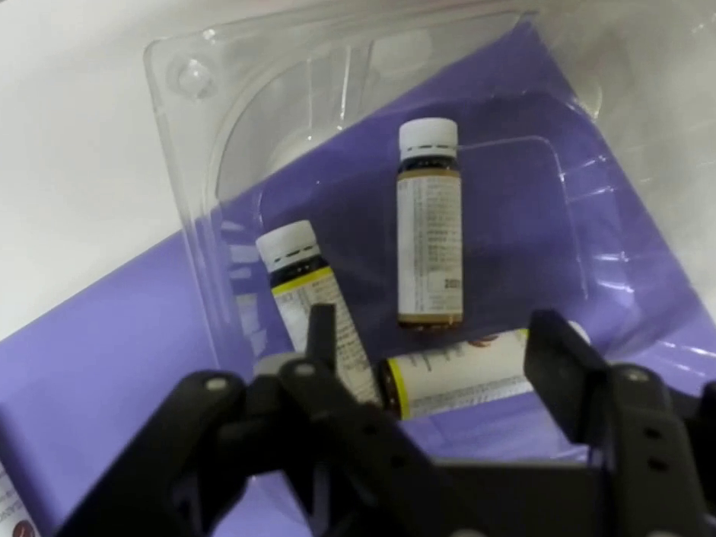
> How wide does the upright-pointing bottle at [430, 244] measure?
2.4 centimeters.
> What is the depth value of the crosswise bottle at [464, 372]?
20.3 centimeters.
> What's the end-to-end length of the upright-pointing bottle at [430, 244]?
7.9 centimeters.
